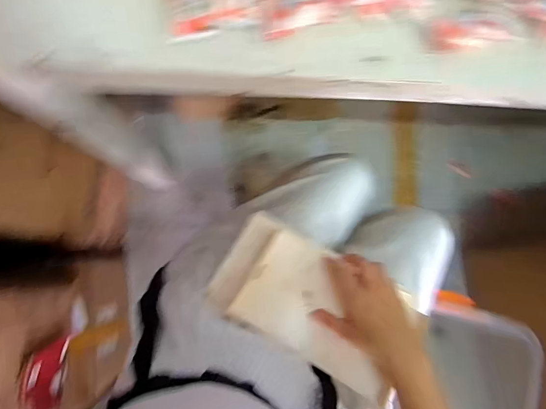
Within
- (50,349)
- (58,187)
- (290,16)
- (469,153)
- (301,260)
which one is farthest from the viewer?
(469,153)

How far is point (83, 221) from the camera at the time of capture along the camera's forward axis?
30.86 inches

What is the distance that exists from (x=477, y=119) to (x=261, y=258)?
88.0 cm

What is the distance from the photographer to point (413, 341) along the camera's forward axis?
1.281 ft

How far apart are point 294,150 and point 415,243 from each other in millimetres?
505

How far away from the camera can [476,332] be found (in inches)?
34.16

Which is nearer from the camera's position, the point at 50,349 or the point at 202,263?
the point at 202,263

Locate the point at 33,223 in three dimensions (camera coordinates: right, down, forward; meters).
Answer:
(-0.449, 0.037, 0.678)

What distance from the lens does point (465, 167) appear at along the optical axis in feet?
3.627

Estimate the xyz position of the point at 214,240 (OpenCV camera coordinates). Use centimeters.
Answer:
(-8.5, 5.4, 52.6)

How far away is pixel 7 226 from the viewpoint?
2.058 ft

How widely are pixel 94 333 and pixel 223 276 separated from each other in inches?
19.03

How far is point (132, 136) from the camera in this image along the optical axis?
73.8cm

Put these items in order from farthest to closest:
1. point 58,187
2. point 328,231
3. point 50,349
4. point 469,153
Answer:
point 469,153, point 58,187, point 50,349, point 328,231

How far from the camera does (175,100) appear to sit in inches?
36.86

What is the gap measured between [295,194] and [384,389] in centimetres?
27.9

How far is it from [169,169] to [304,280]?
2.137ft

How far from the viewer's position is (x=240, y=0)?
0.358m

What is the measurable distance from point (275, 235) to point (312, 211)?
80 millimetres

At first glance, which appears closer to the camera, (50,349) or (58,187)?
(50,349)

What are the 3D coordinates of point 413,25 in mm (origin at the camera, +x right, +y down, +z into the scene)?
(135, -172, 365)

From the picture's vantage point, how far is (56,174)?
2.405 ft

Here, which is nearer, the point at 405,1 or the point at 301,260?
the point at 405,1
